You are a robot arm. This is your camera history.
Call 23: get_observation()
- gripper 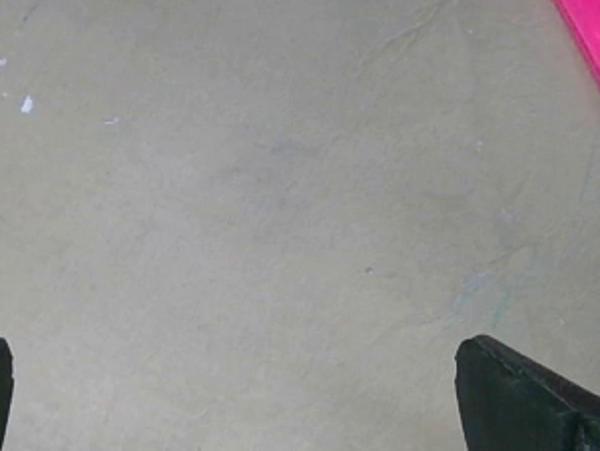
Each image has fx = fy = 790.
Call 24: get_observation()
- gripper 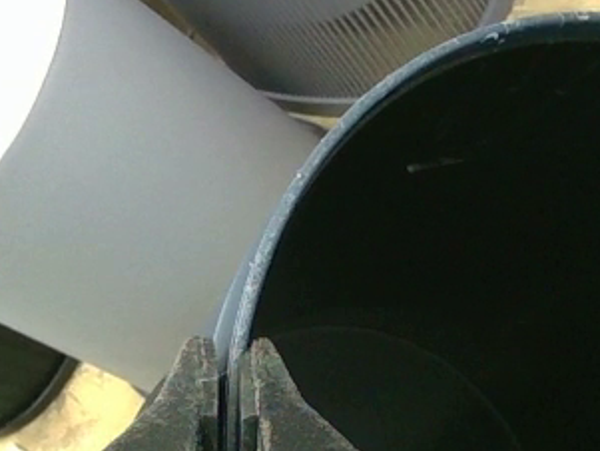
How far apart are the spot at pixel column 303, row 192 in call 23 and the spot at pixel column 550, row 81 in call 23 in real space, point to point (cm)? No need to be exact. Straight-line distance, the spot at pixel column 303, row 192 in call 23 to the spot at pixel column 550, row 81 in call 23: 10 cm.
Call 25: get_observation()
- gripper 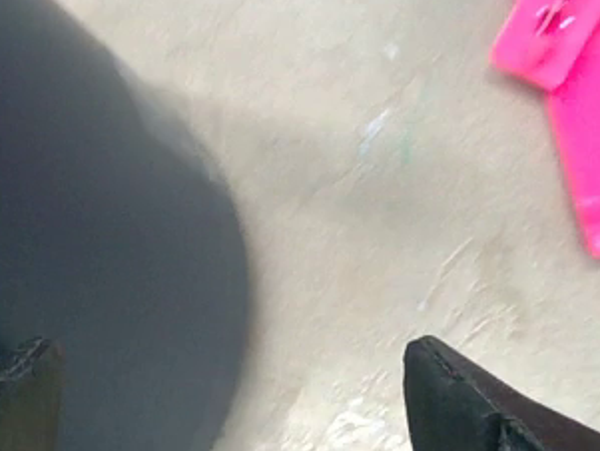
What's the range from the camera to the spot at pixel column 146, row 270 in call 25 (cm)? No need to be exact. The z-distance from the camera to the spot at pixel column 146, row 270 in call 25 is 21 cm.
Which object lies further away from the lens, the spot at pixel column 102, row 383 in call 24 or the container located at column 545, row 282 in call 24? Of the two, the spot at pixel column 102, row 383 in call 24 and the container located at column 545, row 282 in call 24, the farther is the spot at pixel column 102, row 383 in call 24.
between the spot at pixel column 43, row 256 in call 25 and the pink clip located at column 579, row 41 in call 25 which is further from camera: For the spot at pixel column 43, row 256 in call 25 versus the pink clip located at column 579, row 41 in call 25, the deeper object is the pink clip located at column 579, row 41 in call 25.
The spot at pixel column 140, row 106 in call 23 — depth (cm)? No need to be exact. The spot at pixel column 140, row 106 in call 23 sits 31 cm from the camera.
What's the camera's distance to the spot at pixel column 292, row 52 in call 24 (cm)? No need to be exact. The estimated depth of the spot at pixel column 292, row 52 in call 24 from the camera is 55 cm.
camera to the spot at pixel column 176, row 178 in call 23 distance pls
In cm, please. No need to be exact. Judging by eye, the spot at pixel column 176, row 178 in call 23 is 30 cm from the camera.
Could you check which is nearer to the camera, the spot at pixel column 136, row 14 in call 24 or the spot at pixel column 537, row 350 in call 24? Between the spot at pixel column 136, row 14 in call 24 and the spot at pixel column 537, row 350 in call 24, the one more in the foreground is the spot at pixel column 537, row 350 in call 24.
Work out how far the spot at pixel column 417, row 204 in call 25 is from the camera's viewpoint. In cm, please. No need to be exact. The range from the camera to the spot at pixel column 417, row 204 in call 25 is 28 cm.
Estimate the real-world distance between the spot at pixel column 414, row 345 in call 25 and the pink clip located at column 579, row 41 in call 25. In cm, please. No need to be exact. The real-world distance between the spot at pixel column 414, row 345 in call 25 and the pink clip located at column 579, row 41 in call 25 is approximately 15 cm.
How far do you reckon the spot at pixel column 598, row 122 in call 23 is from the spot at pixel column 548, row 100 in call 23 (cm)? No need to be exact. The vector from the spot at pixel column 598, row 122 in call 23 to the spot at pixel column 548, row 100 in call 23 has a length of 2 cm.
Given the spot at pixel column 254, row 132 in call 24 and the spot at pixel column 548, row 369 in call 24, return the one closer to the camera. From the camera's viewpoint, the closer of the spot at pixel column 254, row 132 in call 24 and the spot at pixel column 548, row 369 in call 24 is the spot at pixel column 548, row 369 in call 24.
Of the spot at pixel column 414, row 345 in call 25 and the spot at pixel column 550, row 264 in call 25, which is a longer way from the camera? In terms of distance to the camera, between the spot at pixel column 414, row 345 in call 25 and the spot at pixel column 550, row 264 in call 25 the larger belongs to the spot at pixel column 550, row 264 in call 25.
